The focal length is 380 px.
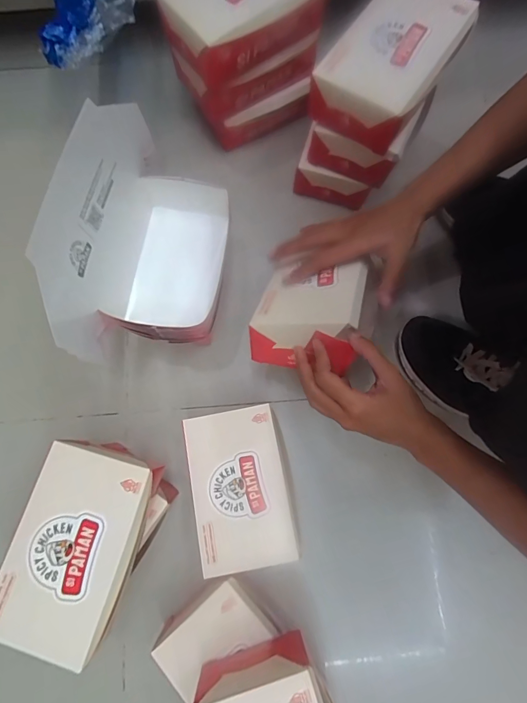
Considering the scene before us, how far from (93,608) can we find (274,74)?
2.142ft

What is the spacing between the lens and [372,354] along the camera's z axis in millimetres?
369

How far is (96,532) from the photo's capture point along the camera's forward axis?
0.38 m

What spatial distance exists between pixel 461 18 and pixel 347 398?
0.44 m

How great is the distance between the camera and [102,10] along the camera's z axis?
0.43 meters

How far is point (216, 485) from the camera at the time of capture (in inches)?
17.69

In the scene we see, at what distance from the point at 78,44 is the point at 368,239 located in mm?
419

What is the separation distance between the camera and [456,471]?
349 millimetres

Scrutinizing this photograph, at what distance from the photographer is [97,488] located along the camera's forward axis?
387 mm

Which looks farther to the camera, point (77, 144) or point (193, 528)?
point (193, 528)

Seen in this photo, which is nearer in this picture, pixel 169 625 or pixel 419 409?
pixel 419 409

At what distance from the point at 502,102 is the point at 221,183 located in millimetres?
382

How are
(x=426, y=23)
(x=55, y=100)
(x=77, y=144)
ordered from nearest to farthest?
(x=77, y=144)
(x=426, y=23)
(x=55, y=100)

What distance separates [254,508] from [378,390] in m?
0.20

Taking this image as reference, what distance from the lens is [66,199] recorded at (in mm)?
353

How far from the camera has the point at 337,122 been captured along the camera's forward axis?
43.1cm

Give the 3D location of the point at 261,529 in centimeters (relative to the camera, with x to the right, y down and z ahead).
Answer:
(-0.2, 20.1, 44.0)

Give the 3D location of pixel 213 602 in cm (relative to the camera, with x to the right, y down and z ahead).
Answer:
(-5.3, 27.0, 42.5)

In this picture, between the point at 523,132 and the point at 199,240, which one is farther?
the point at 199,240

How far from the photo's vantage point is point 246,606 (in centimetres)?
42.5

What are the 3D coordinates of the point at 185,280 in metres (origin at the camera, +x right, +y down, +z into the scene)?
(-0.102, -0.096, 0.499)

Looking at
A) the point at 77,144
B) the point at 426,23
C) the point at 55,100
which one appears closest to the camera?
the point at 77,144

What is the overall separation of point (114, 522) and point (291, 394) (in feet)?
0.85
